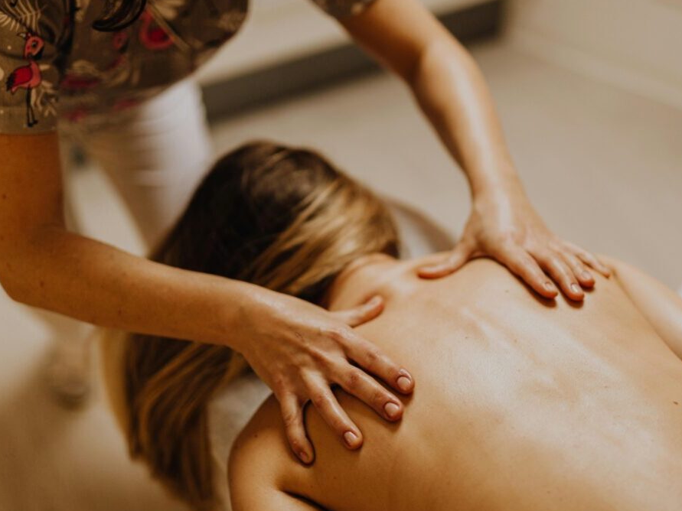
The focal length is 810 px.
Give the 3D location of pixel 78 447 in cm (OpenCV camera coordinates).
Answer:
(-57, 42, 177)

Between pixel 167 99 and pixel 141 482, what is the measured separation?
0.79 metres

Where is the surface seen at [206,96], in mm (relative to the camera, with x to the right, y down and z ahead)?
(-469, -553, 2833)

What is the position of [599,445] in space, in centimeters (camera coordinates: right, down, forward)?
(28, 20, 87)

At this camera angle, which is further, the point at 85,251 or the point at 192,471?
the point at 192,471

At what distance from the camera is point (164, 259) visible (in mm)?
1345

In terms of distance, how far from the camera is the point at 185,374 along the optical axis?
1.32m

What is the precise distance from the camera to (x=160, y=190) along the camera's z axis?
5.47 feet

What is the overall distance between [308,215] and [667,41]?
6.40 ft

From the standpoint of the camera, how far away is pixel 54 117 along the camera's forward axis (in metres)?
1.07

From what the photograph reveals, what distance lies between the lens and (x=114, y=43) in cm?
119

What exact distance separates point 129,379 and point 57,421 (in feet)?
1.73

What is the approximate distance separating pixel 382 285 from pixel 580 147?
1638mm

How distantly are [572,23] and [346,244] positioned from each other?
2.11 m

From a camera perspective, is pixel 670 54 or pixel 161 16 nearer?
pixel 161 16

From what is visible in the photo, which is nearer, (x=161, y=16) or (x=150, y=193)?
(x=161, y=16)

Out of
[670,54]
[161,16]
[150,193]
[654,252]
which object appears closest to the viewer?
[161,16]

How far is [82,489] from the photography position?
1674 mm

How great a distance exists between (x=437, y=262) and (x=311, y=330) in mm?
258

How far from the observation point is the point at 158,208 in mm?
1686

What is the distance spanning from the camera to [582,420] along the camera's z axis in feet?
2.92

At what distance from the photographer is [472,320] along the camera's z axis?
1014 millimetres

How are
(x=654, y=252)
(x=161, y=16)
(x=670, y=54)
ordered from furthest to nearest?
(x=670, y=54) > (x=654, y=252) > (x=161, y=16)
